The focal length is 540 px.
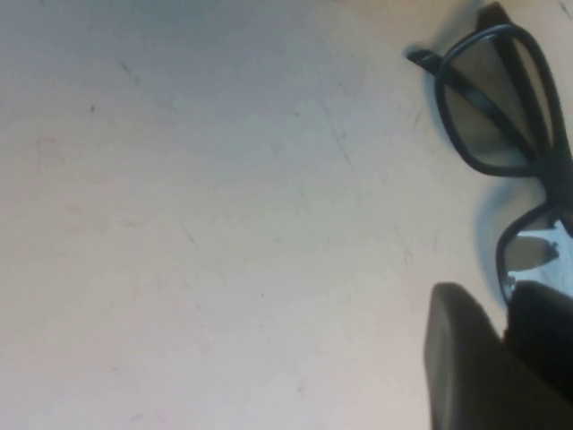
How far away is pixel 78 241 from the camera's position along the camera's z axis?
0.26 m

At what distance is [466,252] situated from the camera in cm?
25.6

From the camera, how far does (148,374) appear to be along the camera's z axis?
26.0 cm

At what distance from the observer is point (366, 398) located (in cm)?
26.1

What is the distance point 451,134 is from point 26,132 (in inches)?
7.69

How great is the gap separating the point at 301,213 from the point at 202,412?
0.348 feet

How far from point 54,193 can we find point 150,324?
0.08m

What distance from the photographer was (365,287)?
0.26 m

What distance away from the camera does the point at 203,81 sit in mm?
251

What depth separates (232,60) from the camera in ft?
0.82

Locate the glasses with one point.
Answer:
[491, 107]

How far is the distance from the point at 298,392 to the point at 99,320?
10.0cm

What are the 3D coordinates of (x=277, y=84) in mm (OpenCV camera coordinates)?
(-4, -66, 252)

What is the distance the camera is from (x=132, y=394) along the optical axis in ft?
0.85

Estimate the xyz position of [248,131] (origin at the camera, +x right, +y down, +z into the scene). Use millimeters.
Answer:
(-17, -44, 253)
